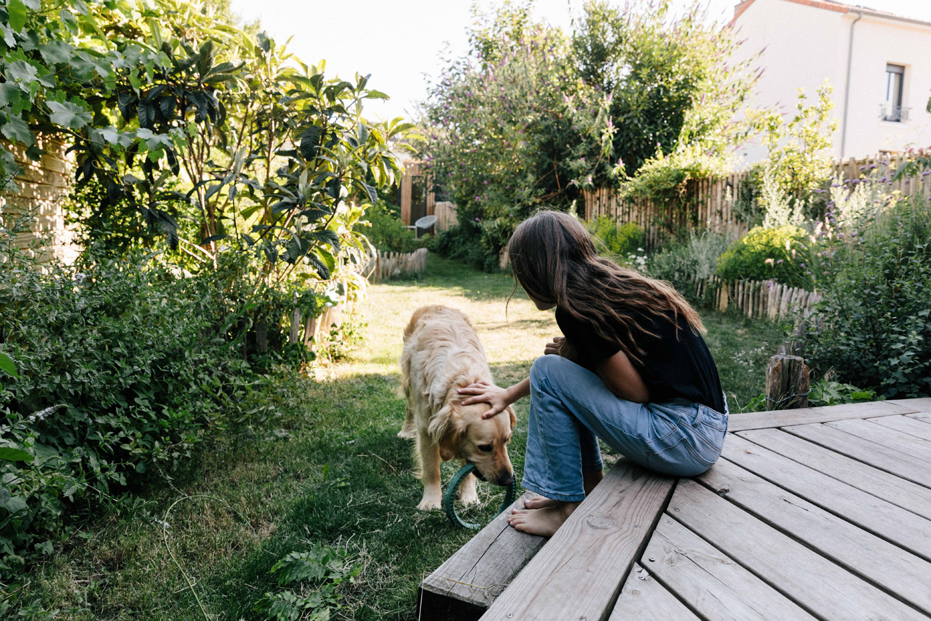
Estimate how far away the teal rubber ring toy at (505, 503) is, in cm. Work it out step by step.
Edges: (443, 496), (515, 496)
Physical size ≈ 31.3 cm
Size in the image = 515 - 443 = 72 px
Focal length ≈ 540 px
Depth = focal length * physical size / size in the image = 540 * 31.3 / 72 = 234.8 cm
